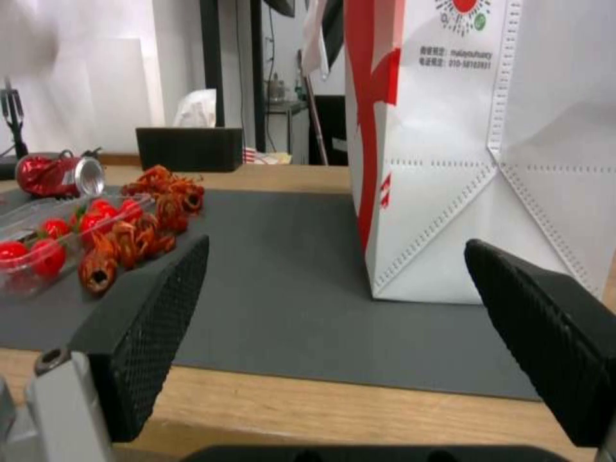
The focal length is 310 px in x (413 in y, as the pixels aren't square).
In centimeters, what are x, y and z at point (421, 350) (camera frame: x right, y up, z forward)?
(8.1, -6.4, 22.0)

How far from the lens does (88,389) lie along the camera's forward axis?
63 mm

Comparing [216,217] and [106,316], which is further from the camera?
[216,217]

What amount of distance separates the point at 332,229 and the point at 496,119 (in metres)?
0.225

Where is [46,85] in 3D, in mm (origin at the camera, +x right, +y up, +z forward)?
(-707, 293, 831)

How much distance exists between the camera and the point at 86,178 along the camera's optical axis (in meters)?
0.530

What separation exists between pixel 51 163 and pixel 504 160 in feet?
2.221

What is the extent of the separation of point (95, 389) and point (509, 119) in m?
0.275

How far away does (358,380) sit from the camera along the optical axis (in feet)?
0.647

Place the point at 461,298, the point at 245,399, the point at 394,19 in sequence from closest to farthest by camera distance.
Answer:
the point at 245,399
the point at 394,19
the point at 461,298

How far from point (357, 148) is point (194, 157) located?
506mm

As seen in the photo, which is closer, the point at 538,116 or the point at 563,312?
the point at 563,312

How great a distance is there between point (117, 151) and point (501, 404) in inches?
36.07

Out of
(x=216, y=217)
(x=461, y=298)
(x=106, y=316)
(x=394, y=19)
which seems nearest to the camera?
(x=106, y=316)

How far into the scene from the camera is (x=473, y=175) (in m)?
0.244

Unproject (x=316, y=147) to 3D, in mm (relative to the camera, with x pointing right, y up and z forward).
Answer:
(67, 566, 2816)

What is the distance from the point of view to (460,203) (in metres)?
0.249

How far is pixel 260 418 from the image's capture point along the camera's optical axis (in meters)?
0.176

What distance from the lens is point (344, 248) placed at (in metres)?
0.371

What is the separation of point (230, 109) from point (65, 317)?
0.900 metres

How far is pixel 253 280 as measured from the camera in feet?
1.017

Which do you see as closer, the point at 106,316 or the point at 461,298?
the point at 106,316

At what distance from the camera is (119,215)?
0.373 m
